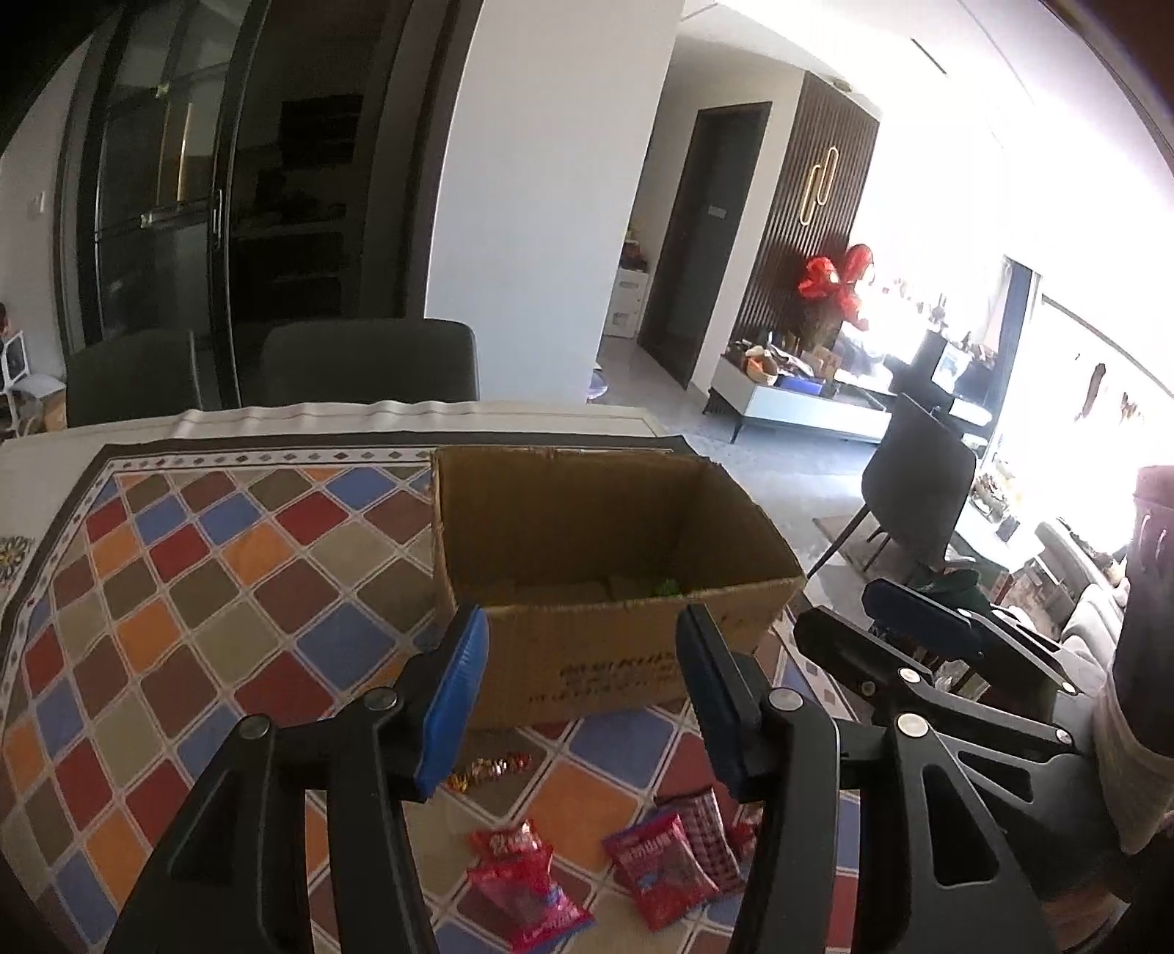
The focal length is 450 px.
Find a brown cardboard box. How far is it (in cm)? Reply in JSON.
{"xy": [564, 544], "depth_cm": 38.8}
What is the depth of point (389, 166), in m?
1.031
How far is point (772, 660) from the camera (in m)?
0.398
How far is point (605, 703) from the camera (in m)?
0.303
